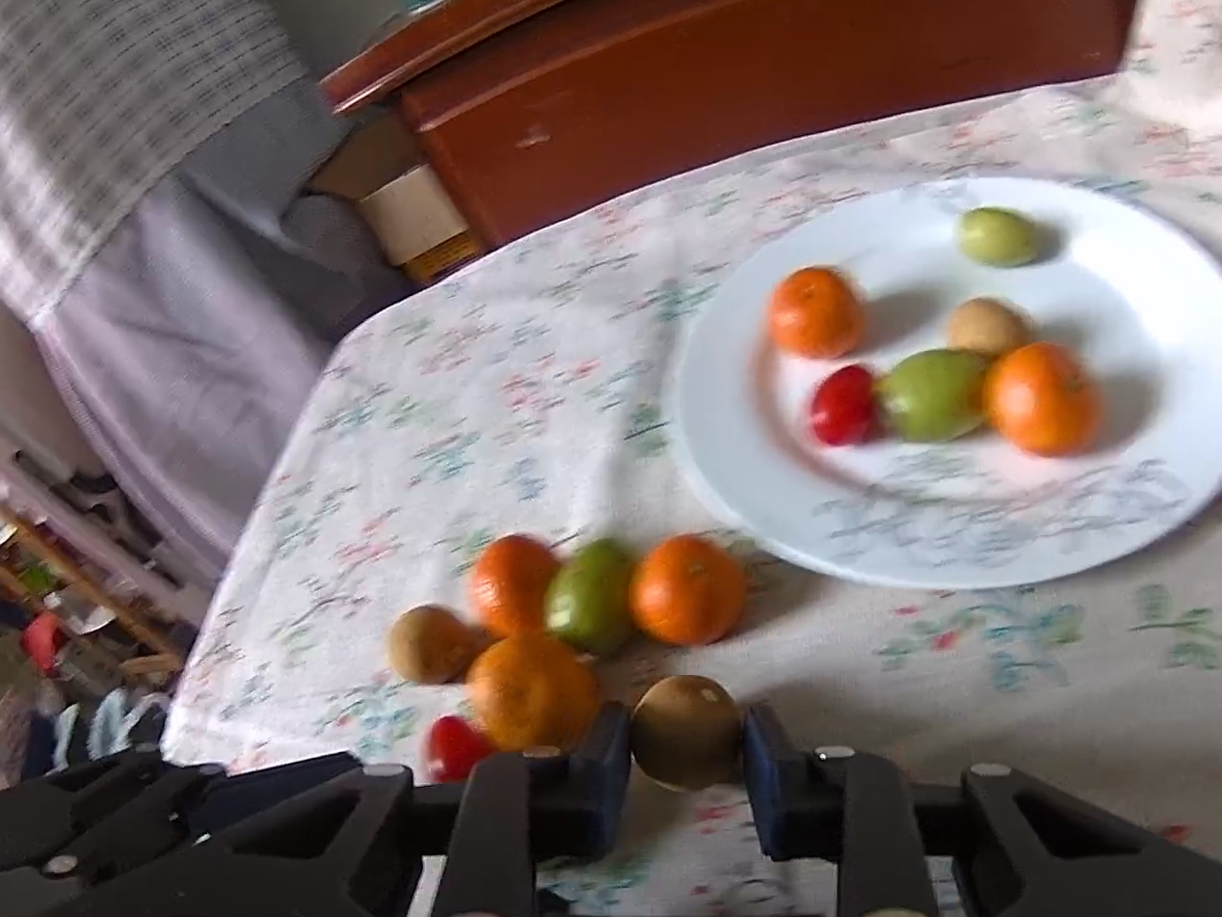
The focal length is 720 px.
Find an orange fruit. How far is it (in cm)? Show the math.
Pixel: (690, 584)
Edges: (630, 590), (745, 590)
Span in the image = 745 - 630 = 115 px
Real span: about 3.1 cm
Distance from the camera = focal length * real span / span in the image = 720 * 3.1 / 115 = 19.4 cm
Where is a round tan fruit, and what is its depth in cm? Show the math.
Pixel: (684, 732)
Edges: (685, 675), (685, 790)
Span in the image = 790 - 675 = 115 px
Real span: about 2.3 cm
Distance from the camera = focal length * real span / span in the image = 720 * 2.3 / 115 = 14.4 cm
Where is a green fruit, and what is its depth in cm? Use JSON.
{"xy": [931, 397], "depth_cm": 18.8}
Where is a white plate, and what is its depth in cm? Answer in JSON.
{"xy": [1155, 319], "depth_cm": 19.3}
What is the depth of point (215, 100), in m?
0.411
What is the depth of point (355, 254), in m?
0.527
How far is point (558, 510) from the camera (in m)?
0.259
